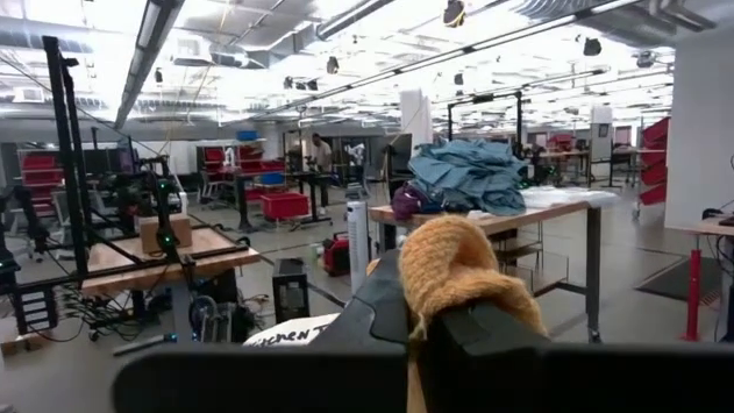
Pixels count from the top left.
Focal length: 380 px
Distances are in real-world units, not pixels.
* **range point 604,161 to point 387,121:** 3.3 m
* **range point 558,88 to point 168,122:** 5.7 m
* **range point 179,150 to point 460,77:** 4.2 m
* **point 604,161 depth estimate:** 5.6 m
